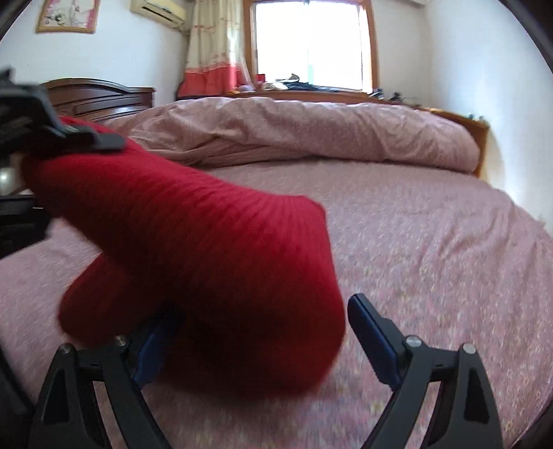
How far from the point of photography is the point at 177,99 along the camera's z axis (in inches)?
79.71

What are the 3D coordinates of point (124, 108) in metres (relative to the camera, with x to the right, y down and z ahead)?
(-1.201, -0.962, 1.286)

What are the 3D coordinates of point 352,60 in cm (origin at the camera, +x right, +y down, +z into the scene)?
(95.1, -199.7, 202.7)

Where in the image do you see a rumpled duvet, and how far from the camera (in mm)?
(310,131), 521 mm

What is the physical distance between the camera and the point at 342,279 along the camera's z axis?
207mm

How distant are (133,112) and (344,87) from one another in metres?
2.298

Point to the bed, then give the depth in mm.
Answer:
[436, 258], 221 mm

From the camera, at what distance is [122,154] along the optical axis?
9.7cm

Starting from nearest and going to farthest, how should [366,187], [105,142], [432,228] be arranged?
[105,142], [432,228], [366,187]

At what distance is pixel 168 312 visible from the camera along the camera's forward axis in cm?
8.9

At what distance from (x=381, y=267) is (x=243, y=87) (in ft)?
8.201

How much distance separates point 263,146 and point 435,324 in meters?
0.513

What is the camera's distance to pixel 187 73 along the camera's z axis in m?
1.947

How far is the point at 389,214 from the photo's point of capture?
0.322 metres

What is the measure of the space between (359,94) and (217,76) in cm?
155.3

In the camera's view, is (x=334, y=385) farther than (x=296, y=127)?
No

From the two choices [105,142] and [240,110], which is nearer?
[105,142]

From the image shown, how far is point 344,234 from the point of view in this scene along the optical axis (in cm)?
27.8

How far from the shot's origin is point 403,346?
0.215 ft
